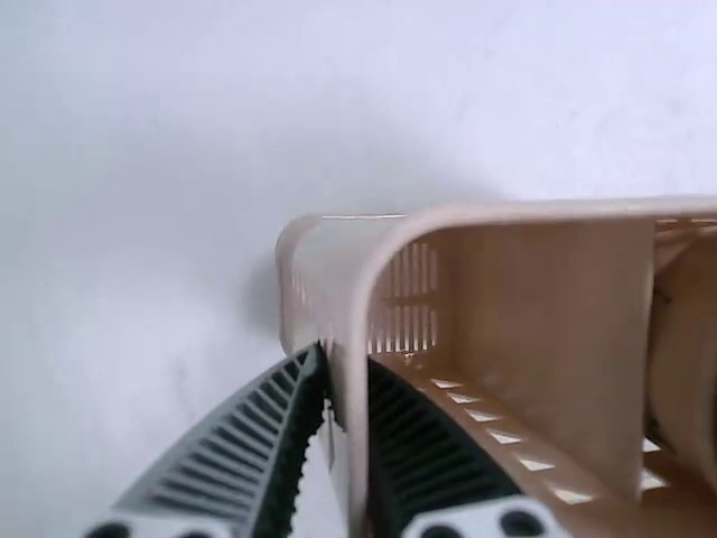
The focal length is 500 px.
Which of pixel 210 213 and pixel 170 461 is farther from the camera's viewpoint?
pixel 210 213

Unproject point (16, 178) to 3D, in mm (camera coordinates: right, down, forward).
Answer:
(-185, -49, 274)

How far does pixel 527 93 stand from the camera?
26.9 cm

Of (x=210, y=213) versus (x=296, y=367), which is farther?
(x=210, y=213)

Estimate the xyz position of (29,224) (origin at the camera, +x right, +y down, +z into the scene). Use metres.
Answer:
(-0.178, -0.025, 0.274)

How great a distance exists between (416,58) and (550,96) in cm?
7.4

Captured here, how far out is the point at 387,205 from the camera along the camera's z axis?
10.70 inches

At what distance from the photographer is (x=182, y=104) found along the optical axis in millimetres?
272

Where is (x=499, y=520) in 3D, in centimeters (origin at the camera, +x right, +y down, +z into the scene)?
(2.0, 3.6, 7.3)

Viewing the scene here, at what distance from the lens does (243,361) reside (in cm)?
27.4

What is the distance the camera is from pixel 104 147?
0.896ft

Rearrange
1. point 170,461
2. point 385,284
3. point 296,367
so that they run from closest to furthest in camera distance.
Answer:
1. point 170,461
2. point 296,367
3. point 385,284

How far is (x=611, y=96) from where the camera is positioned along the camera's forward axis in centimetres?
26.9

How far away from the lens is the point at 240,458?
9.1 cm

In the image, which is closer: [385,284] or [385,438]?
[385,438]

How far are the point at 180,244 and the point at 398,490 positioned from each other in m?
0.219

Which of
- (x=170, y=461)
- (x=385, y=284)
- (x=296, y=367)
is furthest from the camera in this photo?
(x=385, y=284)

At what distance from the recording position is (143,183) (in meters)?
0.273

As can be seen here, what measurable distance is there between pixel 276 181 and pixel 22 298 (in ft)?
0.498

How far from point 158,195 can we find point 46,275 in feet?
0.245

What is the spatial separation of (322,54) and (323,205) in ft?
0.263

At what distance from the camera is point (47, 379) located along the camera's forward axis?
0.277 metres
